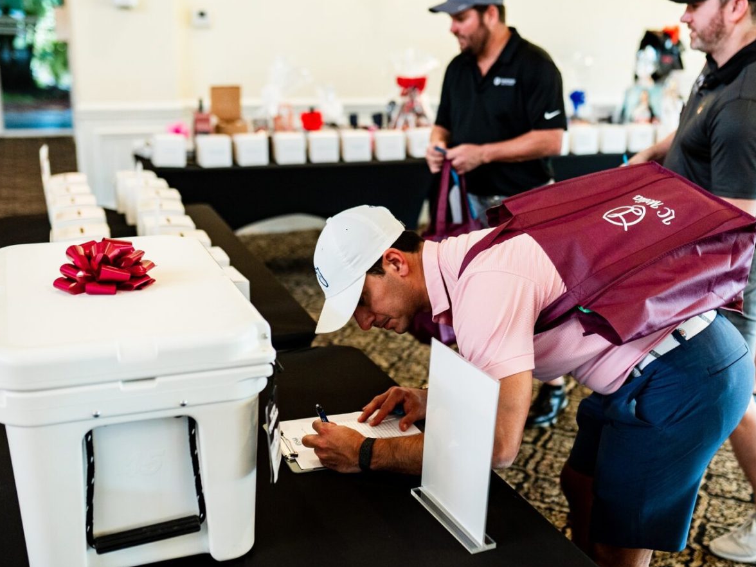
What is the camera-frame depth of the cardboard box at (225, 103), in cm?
416.8
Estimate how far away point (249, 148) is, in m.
4.094
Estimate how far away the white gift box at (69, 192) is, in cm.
261.9
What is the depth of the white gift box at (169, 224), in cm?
228.5
